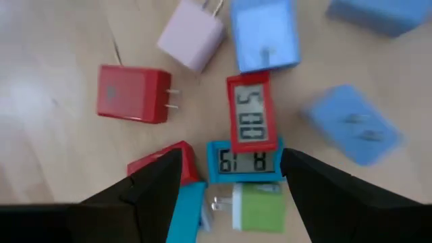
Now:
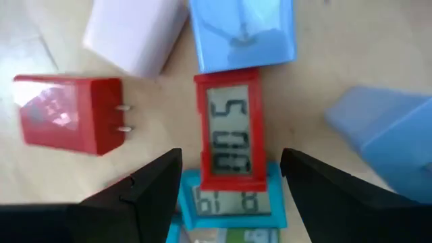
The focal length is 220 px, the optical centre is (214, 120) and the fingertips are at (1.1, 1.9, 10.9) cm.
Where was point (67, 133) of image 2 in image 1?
[131, 106]
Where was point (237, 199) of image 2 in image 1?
[250, 160]
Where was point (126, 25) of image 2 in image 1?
[190, 35]
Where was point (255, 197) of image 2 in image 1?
[264, 159]
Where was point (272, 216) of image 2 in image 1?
[275, 173]
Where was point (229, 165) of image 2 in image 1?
[250, 134]
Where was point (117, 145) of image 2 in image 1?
[162, 121]
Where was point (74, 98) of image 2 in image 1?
[143, 82]
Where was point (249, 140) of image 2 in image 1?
[263, 119]
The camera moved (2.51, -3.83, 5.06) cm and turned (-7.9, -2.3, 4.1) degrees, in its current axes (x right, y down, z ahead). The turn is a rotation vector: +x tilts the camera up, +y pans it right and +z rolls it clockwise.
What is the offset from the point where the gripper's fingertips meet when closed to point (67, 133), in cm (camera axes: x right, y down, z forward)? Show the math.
Match in image 1: (131, 106)
Lens distortion: small
Corrected for the turn = (131, 106) rotated by (7.9, 2.3, -4.1) degrees = (138, 81)
Shift in x = 138 - 67 = 71 px
Pixels from centre = 138 - 214 = -76 px
Depth = (focal length · move right - pixels from centre · move ahead) / shift = (220 · 2.51 - (-76) · 5.06) / 71 = (552.2 - (-384.56)) / 71 = 936.76 / 71 = 13.2 cm
Right of the camera ≈ -9.0 cm
Down from the camera ≈ 0.8 cm
Offset = (right, down, depth) - fingertips = (-9.0, 0.8, 13.2) - (1.1, 1.9, 10.9) = (-10.1, -1.1, 2.3) cm
Is that point where the fingertips would close? no
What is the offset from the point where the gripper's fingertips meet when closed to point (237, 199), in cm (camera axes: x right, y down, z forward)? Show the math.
Match in image 1: (250, 160)
Lens distortion: small
Corrected for the turn = (250, 160) rotated by (7.9, 2.3, -4.1) degrees = (260, 126)
Shift in y = 126 - 199 = -73 px
Pixels from centre = 126 - 120 = 6 px
Depth = (focal length · move down - pixels from centre · move ahead) / shift = (220 · (-3.83) - 6 · 5.06) / (-73) = (-842.6 - 30.36) / (-73) = -872.96 / (-73) = 12.0 cm
Right of the camera = (x - centre x) · depth / focal length = (237 - 214) · 12.0 / 220 = 1.3 cm
Down from the camera = (y - centre y) · depth / focal length = (199 - 120) · 12.0 / 220 = 4.3 cm
Offset = (right, down, depth) - fingertips = (1.3, 4.3, 12.0) - (1.1, 1.9, 10.9) = (0.2, 2.4, 1.1) cm
Is that point where the fingertips would close? no
